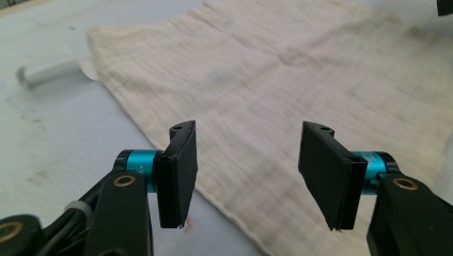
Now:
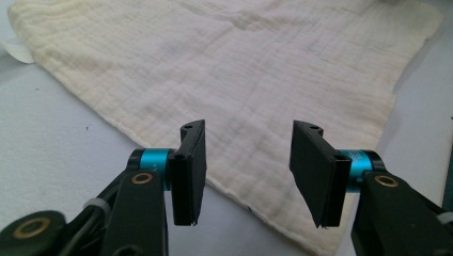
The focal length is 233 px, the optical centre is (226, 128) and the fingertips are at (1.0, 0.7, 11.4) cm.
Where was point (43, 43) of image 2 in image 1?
[108, 64]
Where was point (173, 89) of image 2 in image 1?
[214, 120]
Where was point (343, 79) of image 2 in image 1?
[385, 132]
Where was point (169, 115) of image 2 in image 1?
[207, 146]
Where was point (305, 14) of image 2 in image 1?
[349, 55]
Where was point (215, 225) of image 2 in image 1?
out of view
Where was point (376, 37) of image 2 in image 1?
[426, 85]
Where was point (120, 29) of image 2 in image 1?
[173, 56]
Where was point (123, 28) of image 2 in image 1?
[176, 55]
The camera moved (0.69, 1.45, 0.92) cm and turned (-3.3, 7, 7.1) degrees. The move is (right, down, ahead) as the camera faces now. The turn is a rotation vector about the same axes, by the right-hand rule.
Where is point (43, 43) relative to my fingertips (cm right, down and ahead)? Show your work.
Same point in image 1: (108, 64)
Lens distortion: small
With the camera's turn undone = (108, 64) rotated by (3.3, -7, -7.1) degrees = (58, 62)
Disparity in y = 62 − 43 = 19 px
Pixels from centre = 62 − 128 = -66 px
Depth = (focal length × move down − pixels from centre × move ahead) ÷ disparity = (233 × 1.45 − (-66) × 0.92) ÷ 19 = (337.85 − (-60.72)) ÷ 19 = 398.57 ÷ 19 = 21.0 cm
Right of the camera ≈ -16.7 cm
Down from the camera ≈ -7.8 cm
Offset = (right, down, depth) − fingertips = (-16.7, -7.8, 21.0) − (1.0, 0.7, 11.4) = (-17.7, -8.5, 9.6) cm
Between the fingers? no
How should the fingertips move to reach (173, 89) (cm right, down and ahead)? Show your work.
Same point in image 1: (214, 120)
Lens distortion: small
With the camera's turn undone = (214, 120) rotated by (3.3, -7, -7.1) degrees = (183, 110)
Disparity in y = 110 − 89 = 21 px
Pixels from centre = 110 − 128 = -18 px
Depth = (focal length × move down − pixels from centre × move ahead) ÷ disparity = (233 × 1.45 − (-18) × 0.92) ÷ 21 = (337.85 − (-16.56)) ÷ 21 = 354.41 ÷ 21 = 16.9 cm
Right of the camera = (x − centre x) × depth ÷ focal length = (173 − 226) × 16.9 ÷ 233 = -3.8 cm
Down from the camera = (y − centre y) × depth ÷ focal length = (89 − 128) × 16.9 ÷ 233 = -2.8 cm
Offset = (right, down, depth) − fingertips = (-3.8, -2.8, 16.9) − (1.0, 0.7, 11.4) = (-4.8, -3.5, 5.5) cm
Between the fingers? no
